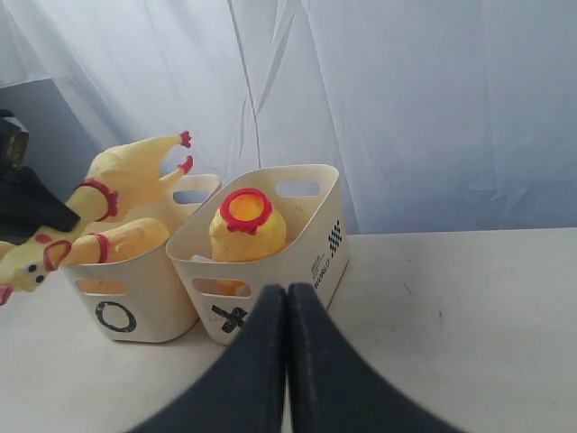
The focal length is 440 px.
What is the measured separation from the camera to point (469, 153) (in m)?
0.718

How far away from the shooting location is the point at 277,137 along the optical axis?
83.3 centimetres

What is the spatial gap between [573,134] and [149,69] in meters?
0.732

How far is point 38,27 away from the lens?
0.922m

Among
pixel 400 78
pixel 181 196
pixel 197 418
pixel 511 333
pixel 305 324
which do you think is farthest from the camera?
pixel 181 196

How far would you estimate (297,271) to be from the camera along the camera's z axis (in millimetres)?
488

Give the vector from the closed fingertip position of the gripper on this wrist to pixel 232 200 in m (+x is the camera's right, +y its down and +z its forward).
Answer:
(-0.054, -0.029, 0.319)

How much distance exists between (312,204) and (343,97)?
0.652 ft

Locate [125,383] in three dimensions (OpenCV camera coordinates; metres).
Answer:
(-0.199, 0.230, 0.554)

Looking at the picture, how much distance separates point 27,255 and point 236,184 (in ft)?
1.060

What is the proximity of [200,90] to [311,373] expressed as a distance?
81.9cm

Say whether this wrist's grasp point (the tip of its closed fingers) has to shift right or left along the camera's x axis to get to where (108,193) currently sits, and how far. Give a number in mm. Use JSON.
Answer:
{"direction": "left", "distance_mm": 199}

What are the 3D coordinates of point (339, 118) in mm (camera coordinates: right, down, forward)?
(91, -136, 768)

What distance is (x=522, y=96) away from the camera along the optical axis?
64.7 centimetres

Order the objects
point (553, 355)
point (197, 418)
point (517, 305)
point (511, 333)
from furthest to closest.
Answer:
point (517, 305), point (511, 333), point (553, 355), point (197, 418)

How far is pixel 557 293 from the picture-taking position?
1.681ft

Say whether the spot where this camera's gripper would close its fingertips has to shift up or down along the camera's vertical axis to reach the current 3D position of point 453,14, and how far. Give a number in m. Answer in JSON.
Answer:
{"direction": "up", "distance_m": 0.286}

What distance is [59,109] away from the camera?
44.11 inches

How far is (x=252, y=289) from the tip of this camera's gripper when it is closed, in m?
0.364

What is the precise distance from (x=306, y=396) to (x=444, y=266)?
576 mm

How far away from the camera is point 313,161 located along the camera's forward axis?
0.834 metres

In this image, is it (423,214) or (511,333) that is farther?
(423,214)

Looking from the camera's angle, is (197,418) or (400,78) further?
(400,78)

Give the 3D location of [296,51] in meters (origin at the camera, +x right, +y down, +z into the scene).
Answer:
(0.015, -0.239, 0.732)

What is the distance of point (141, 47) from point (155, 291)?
0.508 metres

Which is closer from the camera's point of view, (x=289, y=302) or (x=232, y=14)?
(x=289, y=302)

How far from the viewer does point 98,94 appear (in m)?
0.955
